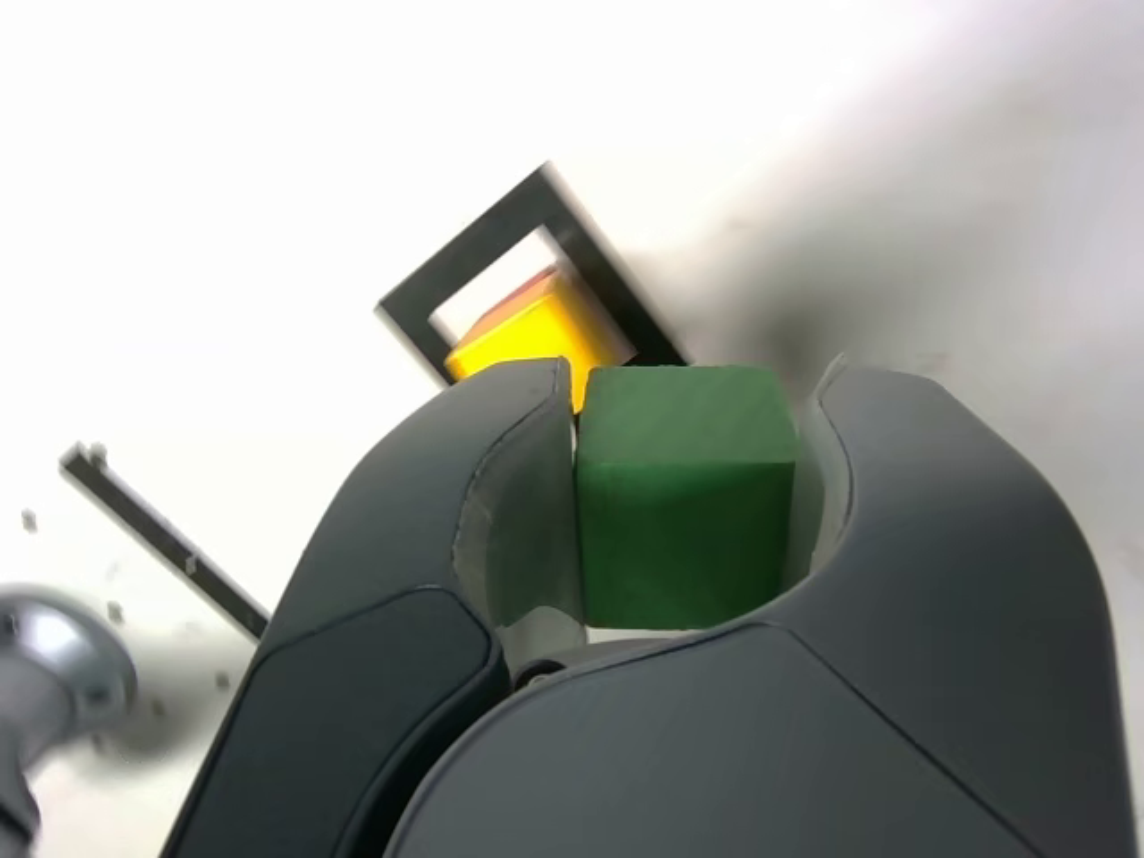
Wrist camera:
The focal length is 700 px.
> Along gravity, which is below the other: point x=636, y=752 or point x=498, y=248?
point x=498, y=248
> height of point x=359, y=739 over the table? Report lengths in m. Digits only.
0.256
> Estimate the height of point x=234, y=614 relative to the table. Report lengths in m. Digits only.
0.000
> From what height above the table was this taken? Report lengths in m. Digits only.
0.300
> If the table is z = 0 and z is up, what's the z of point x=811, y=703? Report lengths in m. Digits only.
0.257
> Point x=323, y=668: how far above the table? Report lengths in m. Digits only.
0.249
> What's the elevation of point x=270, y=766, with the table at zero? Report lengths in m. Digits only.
0.258
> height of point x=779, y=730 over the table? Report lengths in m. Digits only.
0.259
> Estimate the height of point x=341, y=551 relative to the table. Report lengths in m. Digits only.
0.233
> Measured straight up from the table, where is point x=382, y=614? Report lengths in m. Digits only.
0.242
